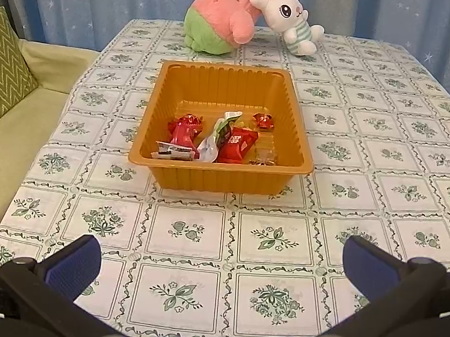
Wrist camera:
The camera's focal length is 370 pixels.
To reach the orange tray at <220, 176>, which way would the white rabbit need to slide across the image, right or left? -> left
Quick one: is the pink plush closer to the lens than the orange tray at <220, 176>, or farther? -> farther
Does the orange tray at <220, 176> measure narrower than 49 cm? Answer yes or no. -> yes
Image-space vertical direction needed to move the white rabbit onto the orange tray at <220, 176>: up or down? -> down
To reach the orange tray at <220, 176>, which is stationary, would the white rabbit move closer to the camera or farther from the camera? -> closer
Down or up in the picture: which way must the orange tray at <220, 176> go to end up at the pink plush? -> up
